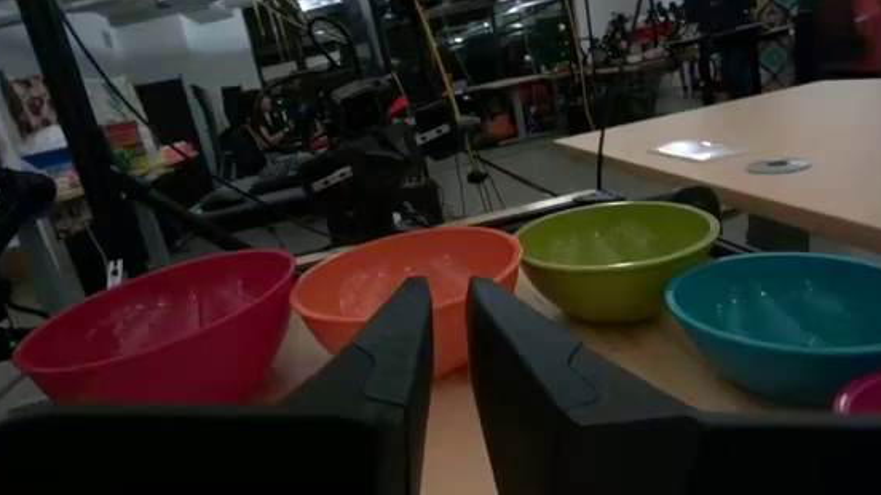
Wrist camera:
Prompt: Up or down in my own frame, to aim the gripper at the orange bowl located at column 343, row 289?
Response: down

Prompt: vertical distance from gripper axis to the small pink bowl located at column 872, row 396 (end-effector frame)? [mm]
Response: down: 127

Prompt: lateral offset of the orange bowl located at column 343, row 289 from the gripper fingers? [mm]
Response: left: 62

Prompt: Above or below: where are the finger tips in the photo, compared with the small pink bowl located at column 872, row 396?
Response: above

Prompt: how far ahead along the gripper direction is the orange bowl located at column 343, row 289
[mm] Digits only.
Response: 368

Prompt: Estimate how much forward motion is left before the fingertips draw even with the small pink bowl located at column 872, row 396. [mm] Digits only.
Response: 119

